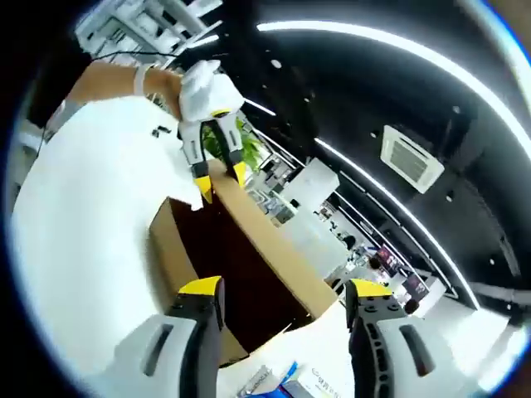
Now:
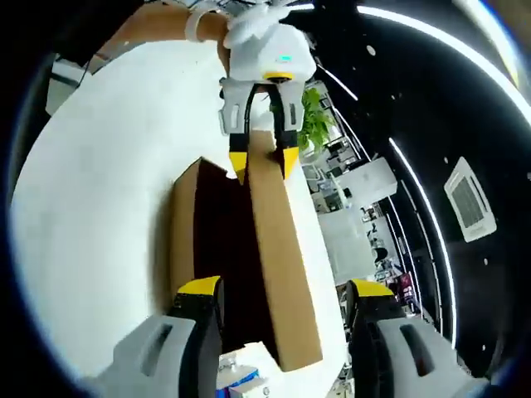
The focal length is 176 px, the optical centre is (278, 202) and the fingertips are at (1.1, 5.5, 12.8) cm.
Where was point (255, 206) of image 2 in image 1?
[234, 213]
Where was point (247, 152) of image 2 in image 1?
[209, 175]
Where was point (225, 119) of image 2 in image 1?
[187, 154]
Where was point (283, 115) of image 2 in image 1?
[226, 141]
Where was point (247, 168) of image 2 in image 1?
[212, 187]
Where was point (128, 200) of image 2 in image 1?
[111, 244]
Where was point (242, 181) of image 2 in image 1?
[211, 199]
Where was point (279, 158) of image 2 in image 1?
[232, 174]
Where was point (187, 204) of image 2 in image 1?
[172, 239]
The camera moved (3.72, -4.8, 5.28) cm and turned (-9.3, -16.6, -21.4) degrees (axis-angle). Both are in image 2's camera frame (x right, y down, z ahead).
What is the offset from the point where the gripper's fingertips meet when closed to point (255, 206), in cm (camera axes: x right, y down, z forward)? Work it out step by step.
Same point in image 1: (234, 213)
Lens distortion: small
Corrected for the turn = (234, 213) rotated by (9.3, 16.6, 21.4) degrees = (289, 178)
Disparity in x = 289 - 255 = 34 px
Pixels from centre = 289 - 278 = 11 px
Depth = (focal length × move right - pixels from centre × move ahead) / disparity = (176 × 3.72 - 11 × 5.28) / 34 = (654.72 - 58.08) / 34 = 596.64 / 34 = 17.5 cm
Right of the camera = (x - centre x) × depth / focal length = (255 - 278) × 17.5 / 176 = -2.3 cm
Down from the camera = (y - centre y) × depth / focal length = (206 - 202) × 17.5 / 176 = 0.4 cm
From the fingertips = (right, down, depth) - fingertips = (-2.3, 0.4, 17.5) - (1.1, 5.5, 12.8) = (-3.4, -5.1, 4.7) cm
If I closed now, would that point be between the fingertips? no
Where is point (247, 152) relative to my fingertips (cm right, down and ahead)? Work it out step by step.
Same point in image 1: (209, 175)
Lens distortion: too large to triangulate
Estimated depth ≈ 20.1 cm
Right of the camera ≈ -3.7 cm
Down from the camera ≈ -5.9 cm
From the fingertips = (right, down, depth) - fingertips = (-3.7, -5.9, 20.1) - (1.1, 5.5, 12.8) = (-4.8, -11.4, 7.3) cm
If I closed now, would that point be between the fingertips? no
